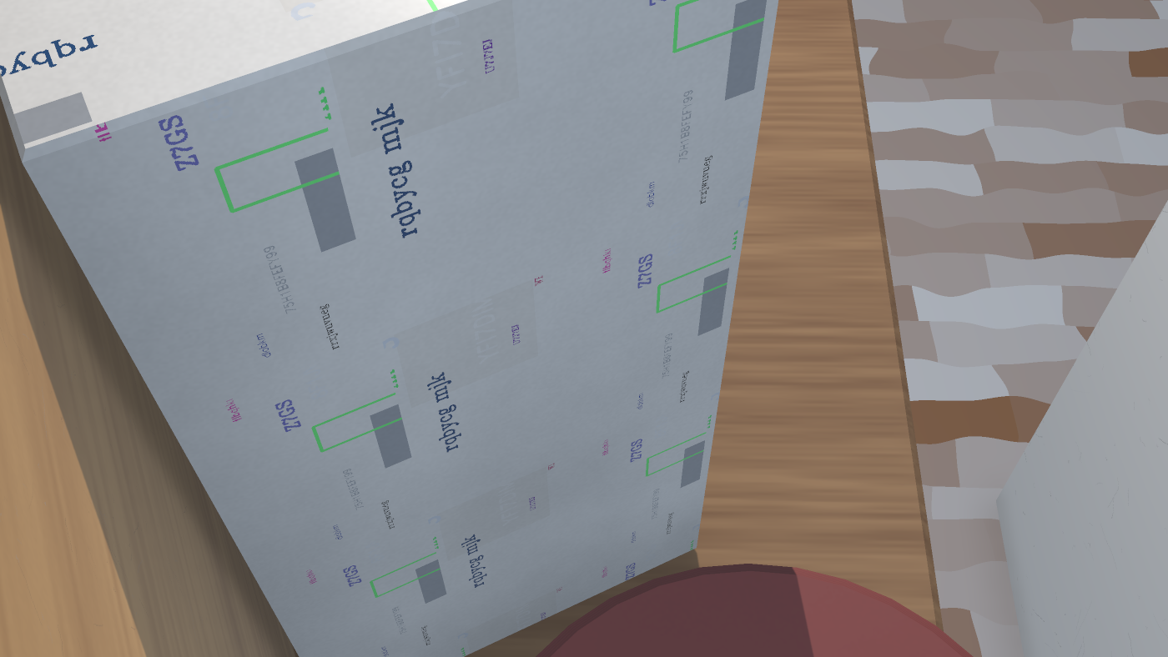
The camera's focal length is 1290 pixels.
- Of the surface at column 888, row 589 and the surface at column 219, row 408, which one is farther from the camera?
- The surface at column 888, row 589
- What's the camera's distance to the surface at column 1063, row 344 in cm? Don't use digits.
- One hundred twenty-four centimetres
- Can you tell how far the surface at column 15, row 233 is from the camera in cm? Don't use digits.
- Thirteen centimetres
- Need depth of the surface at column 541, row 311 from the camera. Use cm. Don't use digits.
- Nineteen centimetres
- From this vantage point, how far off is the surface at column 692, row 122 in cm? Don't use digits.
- Seventeen centimetres
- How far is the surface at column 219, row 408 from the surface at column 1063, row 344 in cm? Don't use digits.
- One hundred eighteen centimetres
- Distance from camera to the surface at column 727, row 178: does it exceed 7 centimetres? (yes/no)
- Yes
